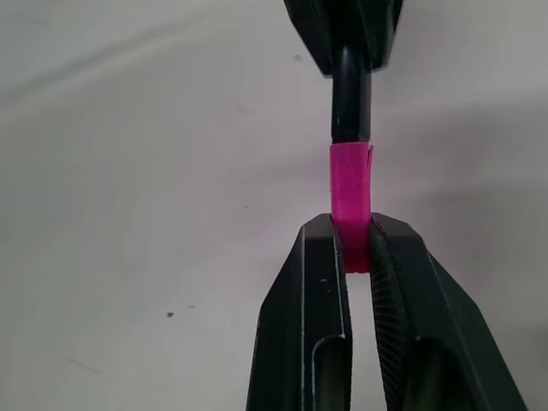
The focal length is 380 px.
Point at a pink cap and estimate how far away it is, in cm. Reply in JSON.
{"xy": [351, 194], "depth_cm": 9.3}
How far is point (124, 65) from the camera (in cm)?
22.1
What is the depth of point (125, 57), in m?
0.223
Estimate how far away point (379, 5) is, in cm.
9.2
